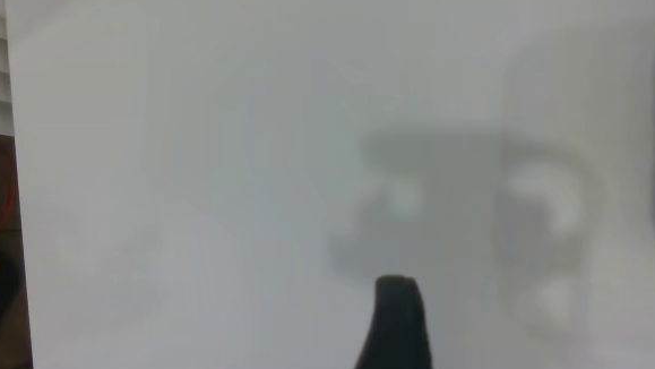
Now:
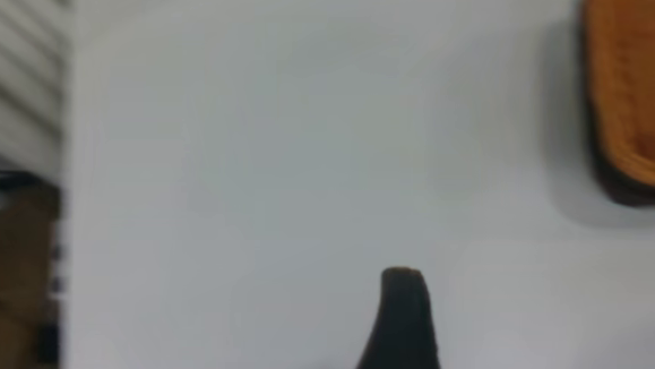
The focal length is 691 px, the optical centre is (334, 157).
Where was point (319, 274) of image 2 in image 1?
[331, 363]
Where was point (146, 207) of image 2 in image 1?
[115, 256]
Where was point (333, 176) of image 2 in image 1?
[352, 230]
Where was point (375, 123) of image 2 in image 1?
[411, 159]
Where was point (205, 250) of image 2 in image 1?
[188, 318]
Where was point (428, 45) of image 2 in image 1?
[492, 45]
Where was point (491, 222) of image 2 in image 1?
[567, 313]
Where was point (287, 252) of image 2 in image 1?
[291, 330]
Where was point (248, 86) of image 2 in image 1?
[241, 96]
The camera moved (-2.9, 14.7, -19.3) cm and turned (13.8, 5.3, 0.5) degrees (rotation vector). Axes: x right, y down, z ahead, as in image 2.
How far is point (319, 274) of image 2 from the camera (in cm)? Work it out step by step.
Same point in image 1: (331, 363)
Lens distortion: small
With the camera's turn undone = (331, 363) rotated by (-13.8, -5.3, -0.5) degrees = (265, 564)
Disparity in y = 564 - 274 = 290 px
Pixels from centre = 564 - 157 = 407 px
Depth = (focal length × move down - pixels from centre × move ahead) / disparity = (691 × 14.7 - 407 × (-19.3)) / 290 = (10157.7 - (-7855.1)) / 290 = 18012.8 / 290 = 62.1 cm
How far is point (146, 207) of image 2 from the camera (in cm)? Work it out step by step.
Same point in image 1: (115, 256)
Lens distortion: small
With the camera's turn undone = (115, 256) rotated by (-13.8, -5.3, -0.5) degrees = (26, 445)
Disparity in y = 445 - 207 = 238 px
Pixels from centre = 445 - 157 = 288 px
Depth = (focal length × move down - pixels from centre × move ahead) / disparity = (691 × 14.7 - 288 × (-19.3)) / 238 = (10157.7 - (-5558.4)) / 238 = 15716.1 / 238 = 66.0 cm
